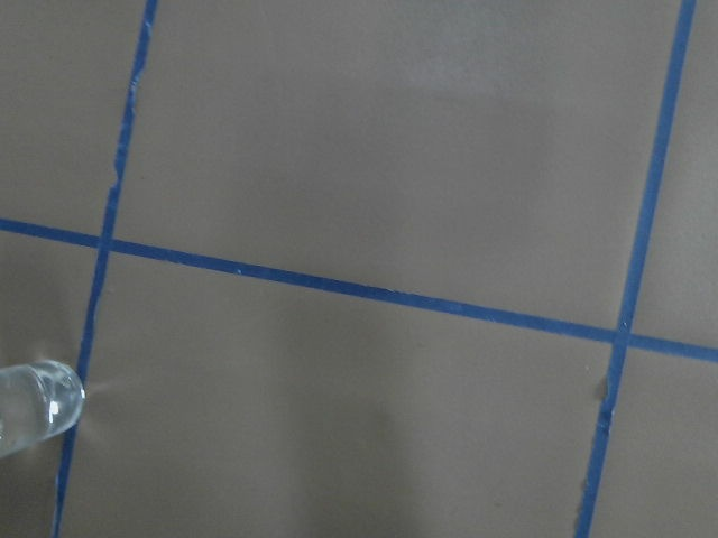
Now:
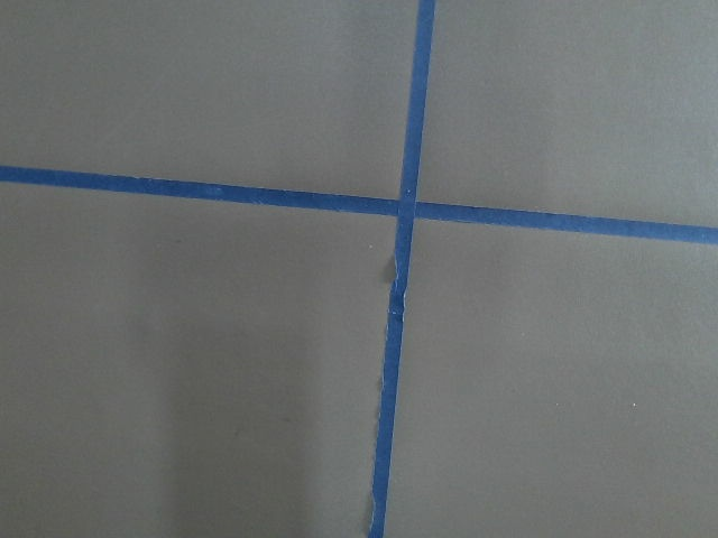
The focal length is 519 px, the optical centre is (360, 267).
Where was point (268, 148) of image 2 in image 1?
[505, 276]
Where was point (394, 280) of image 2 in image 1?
[604, 399]
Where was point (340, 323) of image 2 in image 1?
[553, 429]
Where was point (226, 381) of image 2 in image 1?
[449, 467]
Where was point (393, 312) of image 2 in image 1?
[601, 425]
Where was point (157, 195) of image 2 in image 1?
[407, 306]
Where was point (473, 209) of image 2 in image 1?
[682, 344]
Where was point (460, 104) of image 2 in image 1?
[678, 254]
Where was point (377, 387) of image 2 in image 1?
[581, 487]
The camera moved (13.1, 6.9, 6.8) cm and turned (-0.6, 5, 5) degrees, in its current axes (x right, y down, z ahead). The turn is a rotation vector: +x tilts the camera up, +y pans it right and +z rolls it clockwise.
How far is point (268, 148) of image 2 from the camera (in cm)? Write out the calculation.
Match in image 1: (505, 276)
Lens distortion: small
Without the rotation = (505, 276) rotated by (0.6, -5, -5) degrees = (457, 260)
Shift in x = 457 - 268 = 189 px
Pixels from centre = 457 - 360 = 97 px
Depth = (focal length · move right - pixels from centre · move ahead) / shift = (519 · 13.1 - 97 · 6.8) / 189 = (6798.9 - 659.6) / 189 = 6139.3 / 189 = 32.5 cm
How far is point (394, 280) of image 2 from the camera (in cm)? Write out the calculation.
Match in image 1: (604, 399)
Lens distortion: small
Without the rotation = (604, 399) rotated by (0.6, -5, -5) degrees = (560, 370)
Shift in x = 560 - 394 = 166 px
Pixels from centre = 560 - 360 = 200 px
Depth = (focal length · move right - pixels from centre · move ahead) / shift = (519 · 13.1 - 200 · 6.8) / 166 = (6798.9 - 1360) / 166 = 5438.9 / 166 = 32.8 cm
